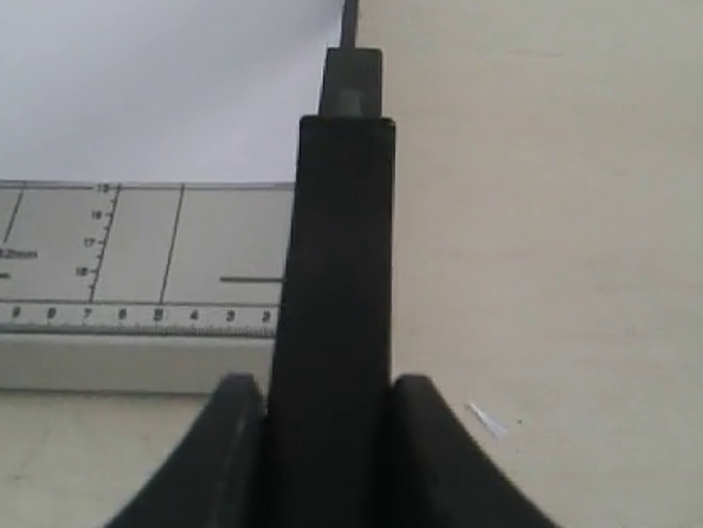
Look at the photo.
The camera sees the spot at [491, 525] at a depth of 8.0cm.
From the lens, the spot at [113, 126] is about 26.9cm away.
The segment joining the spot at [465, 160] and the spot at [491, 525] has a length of 23.4cm.
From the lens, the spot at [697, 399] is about 25.2cm away.
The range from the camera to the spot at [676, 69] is 32.4cm.
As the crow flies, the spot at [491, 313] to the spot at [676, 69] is 13.4cm.
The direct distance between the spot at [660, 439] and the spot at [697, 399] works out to 1.8cm.
